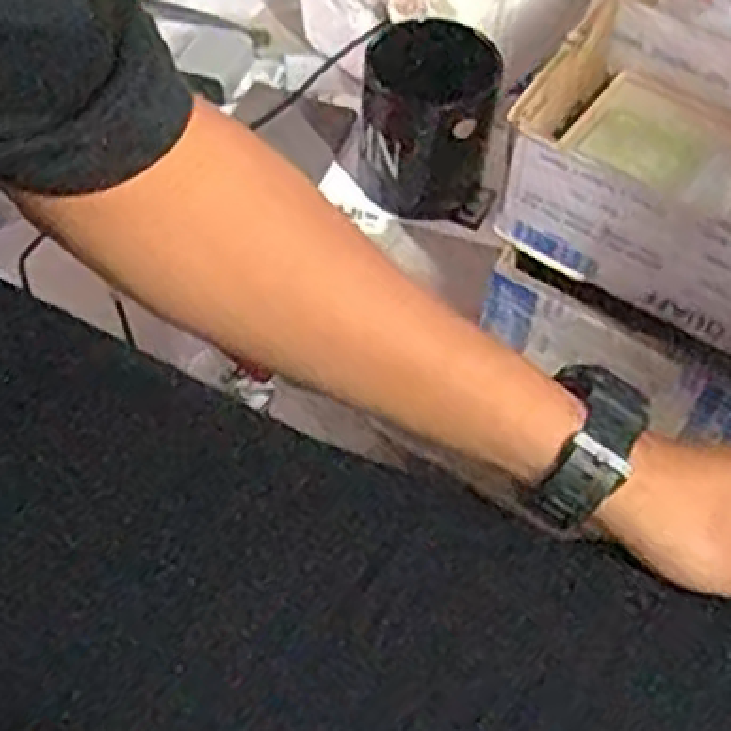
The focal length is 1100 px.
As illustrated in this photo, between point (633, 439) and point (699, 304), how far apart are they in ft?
0.416

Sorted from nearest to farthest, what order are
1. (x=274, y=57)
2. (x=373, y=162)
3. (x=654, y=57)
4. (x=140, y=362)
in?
(x=140, y=362) < (x=654, y=57) < (x=373, y=162) < (x=274, y=57)

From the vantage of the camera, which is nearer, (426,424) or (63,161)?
(63,161)

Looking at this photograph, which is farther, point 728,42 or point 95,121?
point 728,42

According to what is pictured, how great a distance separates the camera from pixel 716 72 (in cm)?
58.5

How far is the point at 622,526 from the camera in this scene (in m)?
0.431

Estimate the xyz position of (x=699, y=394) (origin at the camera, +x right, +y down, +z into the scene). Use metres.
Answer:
(0.166, 0.014, 0.550)

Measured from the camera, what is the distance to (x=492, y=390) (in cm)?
41.9

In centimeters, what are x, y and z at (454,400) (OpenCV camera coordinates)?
(3.4, 1.3, 41.9)

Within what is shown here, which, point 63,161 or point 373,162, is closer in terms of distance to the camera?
point 63,161

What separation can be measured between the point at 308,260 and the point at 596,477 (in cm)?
13.8

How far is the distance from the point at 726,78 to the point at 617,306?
14.1cm

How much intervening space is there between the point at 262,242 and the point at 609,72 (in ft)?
0.980

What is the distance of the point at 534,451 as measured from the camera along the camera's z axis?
42.7 centimetres

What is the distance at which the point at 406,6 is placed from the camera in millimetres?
684

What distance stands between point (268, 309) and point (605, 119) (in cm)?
28.0

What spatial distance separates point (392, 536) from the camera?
0.472 metres

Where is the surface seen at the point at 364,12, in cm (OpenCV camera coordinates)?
(-0.1, -23.3, 71.4)

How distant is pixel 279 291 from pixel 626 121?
0.281 metres

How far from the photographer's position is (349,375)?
1.373 ft

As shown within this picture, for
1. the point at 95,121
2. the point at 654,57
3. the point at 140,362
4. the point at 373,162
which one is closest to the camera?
the point at 95,121

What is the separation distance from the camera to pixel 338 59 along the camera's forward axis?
74.0 cm

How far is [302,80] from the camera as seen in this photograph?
77.1cm
